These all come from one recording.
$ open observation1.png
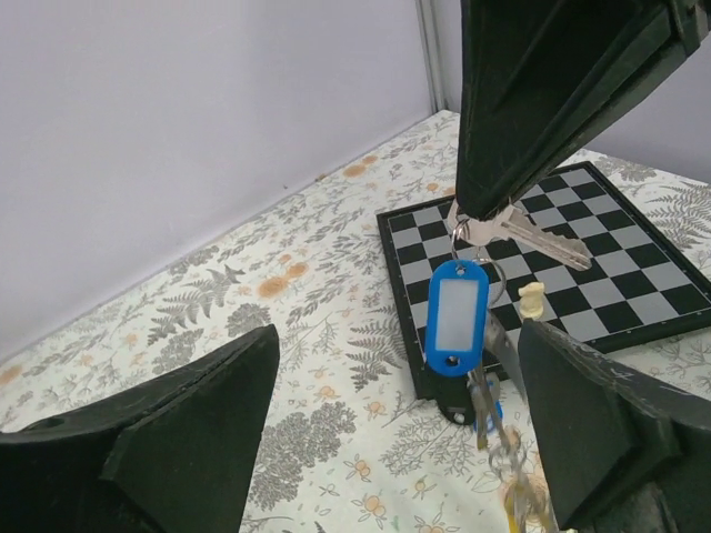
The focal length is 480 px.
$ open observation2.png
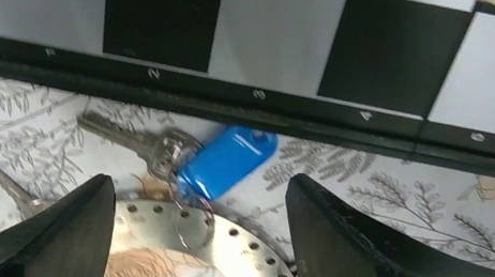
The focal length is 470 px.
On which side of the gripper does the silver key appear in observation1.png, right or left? Right.
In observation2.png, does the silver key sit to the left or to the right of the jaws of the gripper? Left.
